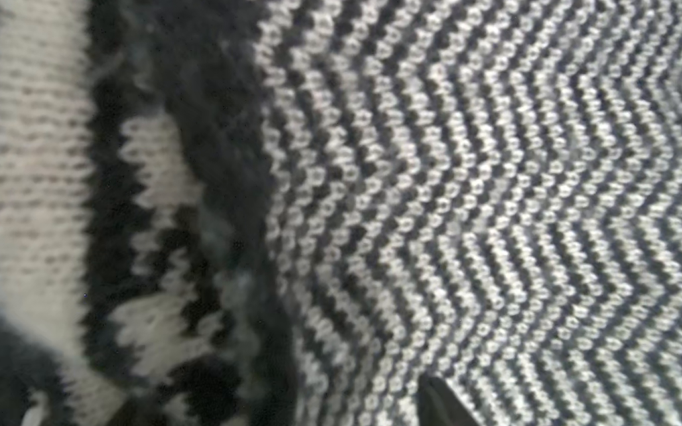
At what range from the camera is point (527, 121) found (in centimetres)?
11.6

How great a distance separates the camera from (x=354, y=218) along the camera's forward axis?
0.10 meters

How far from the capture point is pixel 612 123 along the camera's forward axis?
12.8cm

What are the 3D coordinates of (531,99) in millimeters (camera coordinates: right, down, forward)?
(47, -27, 115)

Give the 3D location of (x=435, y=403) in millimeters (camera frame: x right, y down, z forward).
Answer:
(17, 33, 91)

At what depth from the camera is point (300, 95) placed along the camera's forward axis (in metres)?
0.09

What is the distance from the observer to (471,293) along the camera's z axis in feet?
0.40

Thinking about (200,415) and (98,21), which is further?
(200,415)

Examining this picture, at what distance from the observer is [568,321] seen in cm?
14.2

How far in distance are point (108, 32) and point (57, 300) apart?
4.7cm

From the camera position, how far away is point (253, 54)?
81 millimetres

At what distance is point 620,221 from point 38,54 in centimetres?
15.0

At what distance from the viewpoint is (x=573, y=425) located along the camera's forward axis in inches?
6.07

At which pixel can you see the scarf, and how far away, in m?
[532,105], 0.115 m

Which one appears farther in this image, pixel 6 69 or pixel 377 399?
pixel 377 399

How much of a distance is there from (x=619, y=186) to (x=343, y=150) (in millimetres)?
88
